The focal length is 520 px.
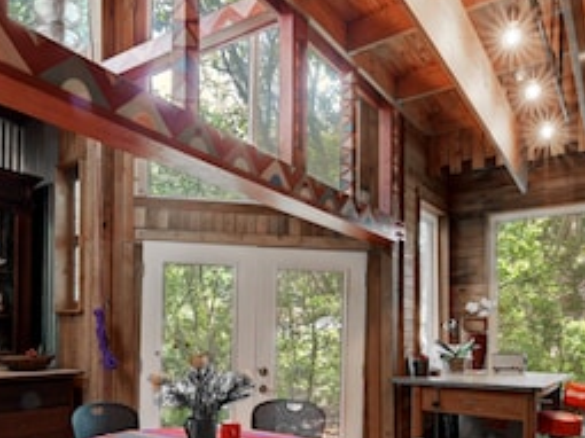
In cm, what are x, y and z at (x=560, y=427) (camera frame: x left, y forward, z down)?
(-185, 373, 151)

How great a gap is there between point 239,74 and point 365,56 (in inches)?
36.4

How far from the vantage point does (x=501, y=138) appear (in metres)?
3.83

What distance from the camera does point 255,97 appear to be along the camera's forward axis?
13.8ft

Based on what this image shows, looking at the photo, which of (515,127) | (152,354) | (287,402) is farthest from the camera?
(515,127)

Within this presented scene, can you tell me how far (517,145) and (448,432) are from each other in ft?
7.94

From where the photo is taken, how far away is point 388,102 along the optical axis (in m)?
4.21

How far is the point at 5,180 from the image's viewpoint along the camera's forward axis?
157 inches

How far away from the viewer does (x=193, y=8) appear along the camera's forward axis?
7.84 ft

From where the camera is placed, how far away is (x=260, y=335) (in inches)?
154

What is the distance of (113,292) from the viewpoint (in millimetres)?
3624

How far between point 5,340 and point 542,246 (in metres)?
4.69

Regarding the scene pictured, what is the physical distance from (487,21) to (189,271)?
251 centimetres

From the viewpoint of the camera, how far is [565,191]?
496 cm

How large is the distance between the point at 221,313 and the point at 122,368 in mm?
852

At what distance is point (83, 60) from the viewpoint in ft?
5.88

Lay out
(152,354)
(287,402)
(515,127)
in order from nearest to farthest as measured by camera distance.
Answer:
1. (287,402)
2. (152,354)
3. (515,127)

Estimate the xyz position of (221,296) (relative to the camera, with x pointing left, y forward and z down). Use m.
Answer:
(0.58, 3.91, 0.63)

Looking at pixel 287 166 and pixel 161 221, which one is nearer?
pixel 287 166

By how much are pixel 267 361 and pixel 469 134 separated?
9.26 feet

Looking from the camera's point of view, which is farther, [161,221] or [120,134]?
[161,221]

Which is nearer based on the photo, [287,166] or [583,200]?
[287,166]

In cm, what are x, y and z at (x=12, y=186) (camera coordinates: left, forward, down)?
(228, 404, -24)
